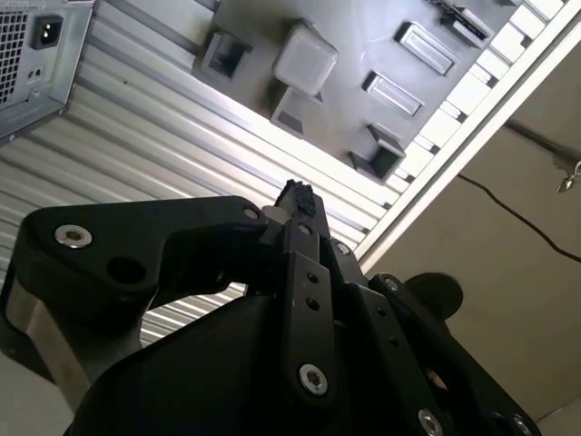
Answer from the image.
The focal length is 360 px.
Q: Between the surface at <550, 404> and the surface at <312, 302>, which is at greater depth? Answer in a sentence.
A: Checking the surface at <550, 404> against the surface at <312, 302>, the farther from the camera turns out to be the surface at <550, 404>.
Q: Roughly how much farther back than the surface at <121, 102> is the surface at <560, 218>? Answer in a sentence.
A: From the camera, the surface at <560, 218> is more distant than the surface at <121, 102> by 1.05 meters.
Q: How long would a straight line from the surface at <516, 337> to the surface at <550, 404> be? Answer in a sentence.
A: In the real scene, the surface at <516, 337> and the surface at <550, 404> are separated by 0.73 meters, point to point.
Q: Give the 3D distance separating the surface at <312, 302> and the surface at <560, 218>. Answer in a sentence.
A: In the real scene, the surface at <312, 302> and the surface at <560, 218> are separated by 1.68 meters, point to point.
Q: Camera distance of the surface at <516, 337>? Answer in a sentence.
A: The camera sees the surface at <516, 337> at a depth of 1.79 meters.
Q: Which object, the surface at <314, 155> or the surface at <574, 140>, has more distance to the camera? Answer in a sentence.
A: Given the surface at <314, 155> and the surface at <574, 140>, the farther one from the lens is the surface at <574, 140>.
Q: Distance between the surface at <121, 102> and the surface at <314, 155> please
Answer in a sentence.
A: A straight line from the surface at <121, 102> to the surface at <314, 155> would be 0.20 meters long.
